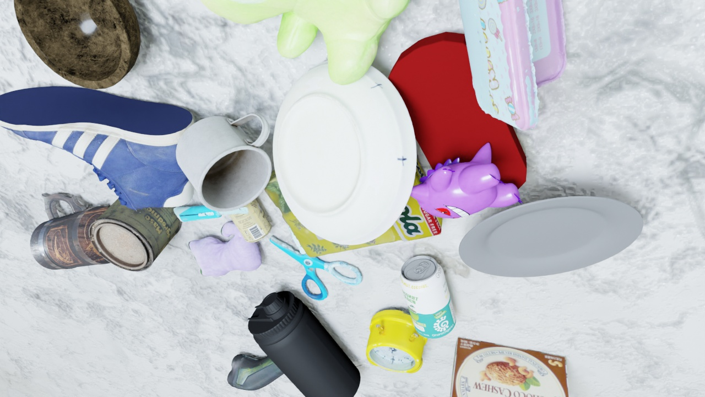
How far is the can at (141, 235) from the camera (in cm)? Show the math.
Edge pixels: (171, 207), (121, 268)
Real span ≈ 10.4 cm
Span in pixels = √((171 − 121)² + (268 − 207)²) = 79 px
Focal length ≈ 510 px
Depth = focal length × real span ÷ span in pixels = 510 × 10.4 ÷ 79 = 67.1 cm
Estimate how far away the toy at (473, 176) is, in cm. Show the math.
Edge pixels: (411, 193), (520, 200)
Real span ≈ 10.2 cm
Span in pixels = √((520 − 411)² + (200 − 193)²) = 109 px
Depth = focal length × real span ÷ span in pixels = 510 × 10.2 ÷ 109 = 47.7 cm
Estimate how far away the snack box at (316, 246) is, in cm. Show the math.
Edge pixels: (264, 189), (442, 221)
Real span ≈ 20.5 cm
Span in pixels = √((442 − 264)² + (221 − 189)²) = 181 px
Depth = focal length × real span ÷ span in pixels = 510 × 20.5 ÷ 181 = 57.8 cm
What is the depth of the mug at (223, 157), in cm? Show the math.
Edge pixels: (223, 116), (223, 212)
Real span ≈ 10.3 cm
Span in pixels = 212 − 116 = 96 px
Depth = focal length × real span ÷ span in pixels = 510 × 10.3 ÷ 96 = 54.7 cm
